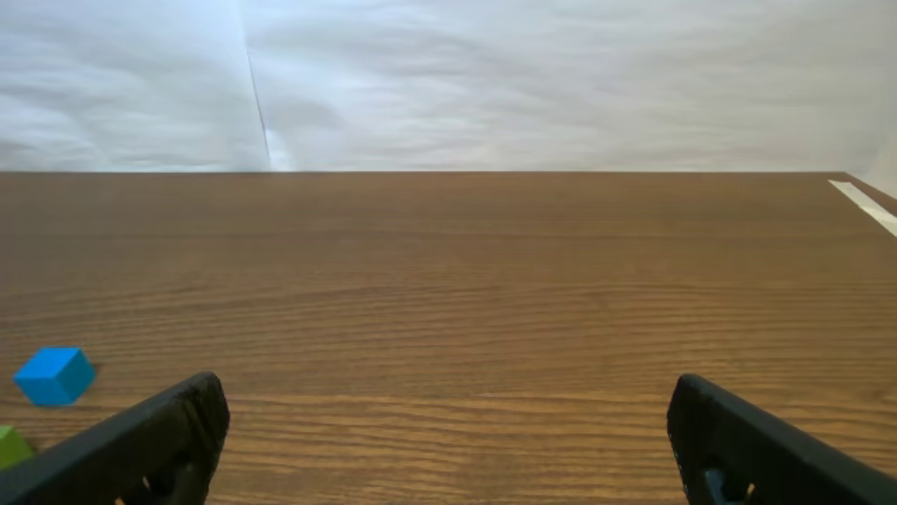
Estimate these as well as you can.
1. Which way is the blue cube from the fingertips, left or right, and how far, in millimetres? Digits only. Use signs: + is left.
+254
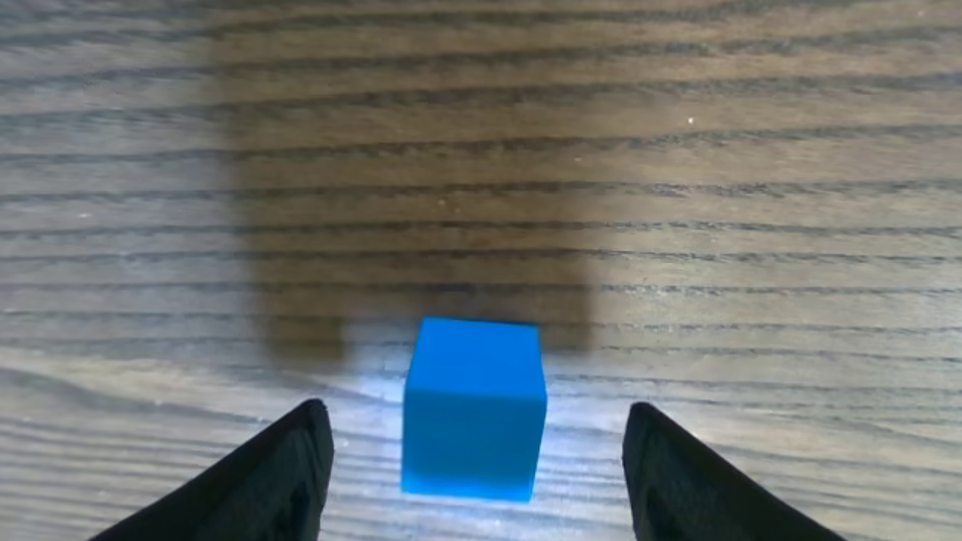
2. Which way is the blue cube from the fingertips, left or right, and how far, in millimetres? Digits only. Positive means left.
+1
